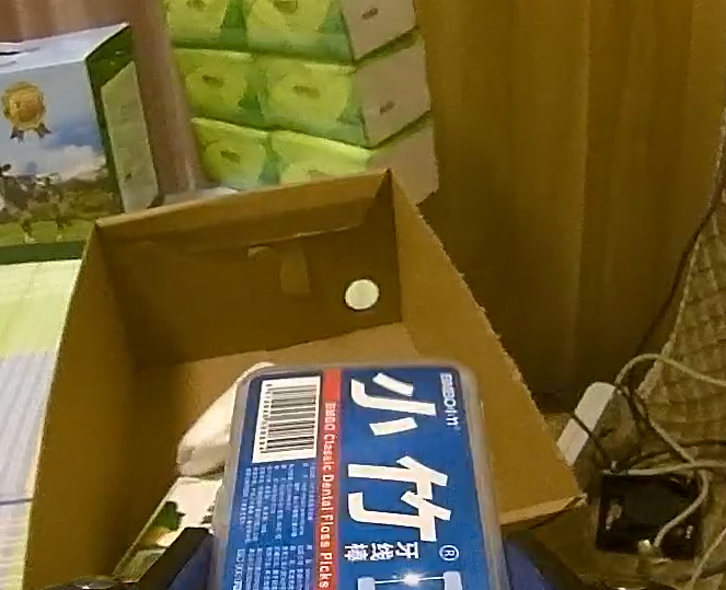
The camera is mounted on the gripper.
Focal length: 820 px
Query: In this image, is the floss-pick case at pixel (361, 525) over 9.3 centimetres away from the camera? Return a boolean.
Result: True
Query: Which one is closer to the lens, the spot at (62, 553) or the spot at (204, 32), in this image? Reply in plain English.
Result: The spot at (62, 553) is closer.
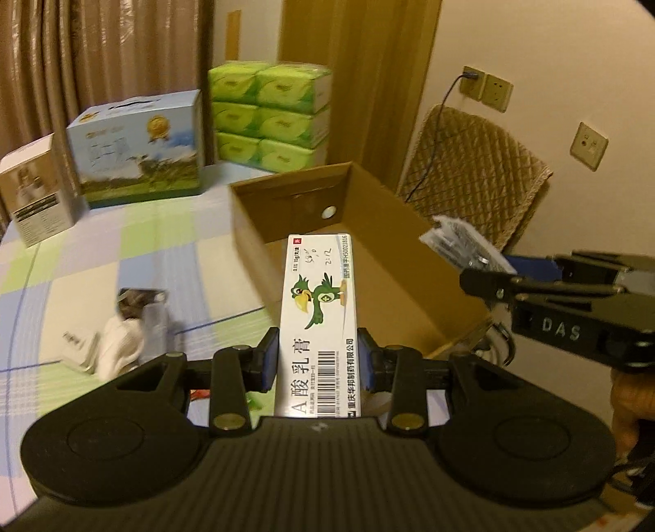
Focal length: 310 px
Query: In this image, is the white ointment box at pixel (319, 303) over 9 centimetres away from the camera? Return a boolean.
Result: True
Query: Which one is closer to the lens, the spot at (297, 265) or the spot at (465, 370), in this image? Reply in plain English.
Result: The spot at (465, 370) is closer.
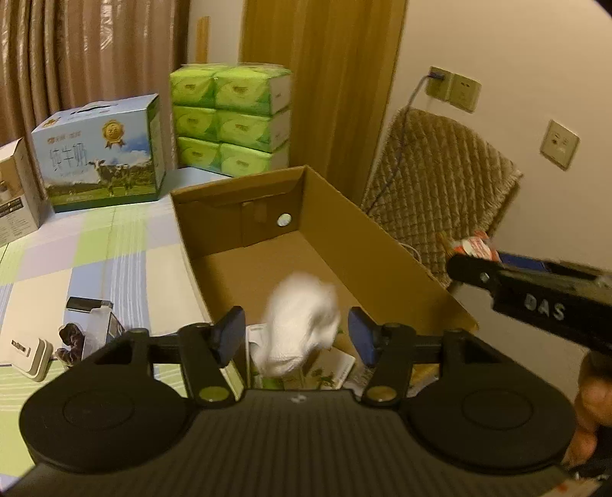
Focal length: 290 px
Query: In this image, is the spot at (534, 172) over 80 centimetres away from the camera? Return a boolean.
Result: False
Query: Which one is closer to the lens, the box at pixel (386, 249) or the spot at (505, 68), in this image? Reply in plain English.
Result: The box at pixel (386, 249) is closer.
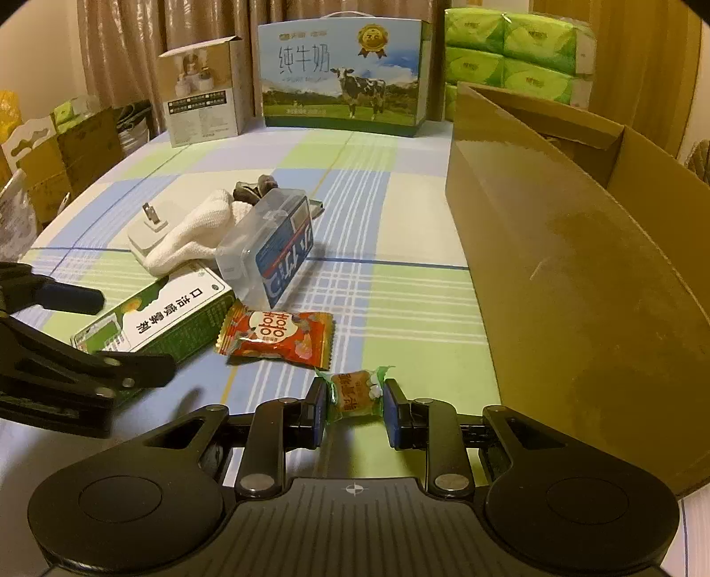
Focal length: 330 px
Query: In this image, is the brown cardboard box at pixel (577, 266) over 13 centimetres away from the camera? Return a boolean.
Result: False
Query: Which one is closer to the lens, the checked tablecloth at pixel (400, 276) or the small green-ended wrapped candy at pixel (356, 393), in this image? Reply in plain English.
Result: The small green-ended wrapped candy is closer.
